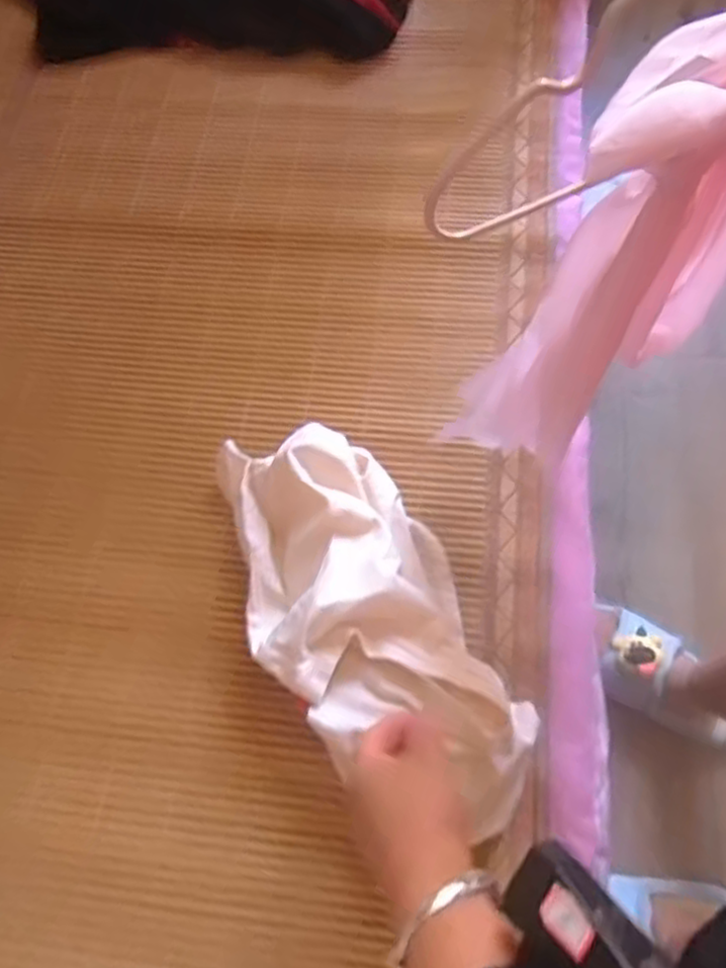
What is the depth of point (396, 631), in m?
0.561
